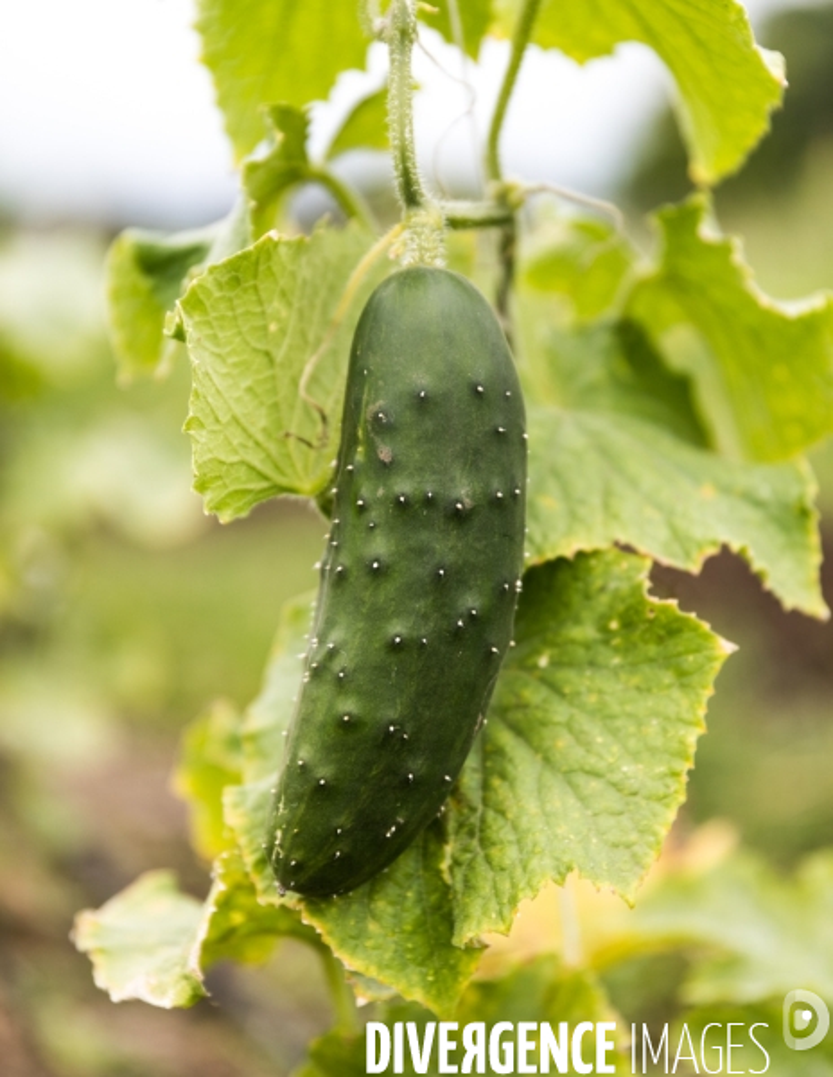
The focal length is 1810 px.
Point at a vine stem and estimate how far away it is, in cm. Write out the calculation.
Pixel: (340, 993)
Edges: (325, 948), (352, 1031)
Size in pixels = sqrt((352 - 325)^2 + (1031 - 948)^2) = 87 px
Real size ≈ 2.5 cm
Depth = focal length * real size / size in pixels = 1810 * 2.5 / 87 = 52.0 cm
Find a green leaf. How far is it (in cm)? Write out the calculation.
Pixel: (376, 909)
Edges: (254, 704), (440, 1009)
Size in pixels = sqrt((440 - 254)^2 + (1009 - 704)^2) = 357 px
Real size ≈ 8.3 cm
Depth = focal length * real size / size in pixels = 1810 * 8.3 / 357 = 42.1 cm
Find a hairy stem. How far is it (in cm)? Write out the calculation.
Pixel: (476, 214)
Edges: (442, 212), (510, 214)
Size in pixels = sqrt((510 - 442)^2 + (214 - 212)^2) = 68 px
Real size ≈ 1.7 cm
Depth = focal length * real size / size in pixels = 1810 * 1.7 / 68 = 45.2 cm
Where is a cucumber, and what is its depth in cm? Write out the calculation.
Pixel: (403, 586)
Edges: (349, 887), (462, 279)
Size in pixels = sqrt((462 - 349)^2 + (887 - 279)^2) = 618 px
Real size ≈ 13.5 cm
Depth = focal length * real size / size in pixels = 1810 * 13.5 / 618 = 39.5 cm
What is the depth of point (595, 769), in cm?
41.8
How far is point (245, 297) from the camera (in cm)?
40.8
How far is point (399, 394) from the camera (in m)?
0.392
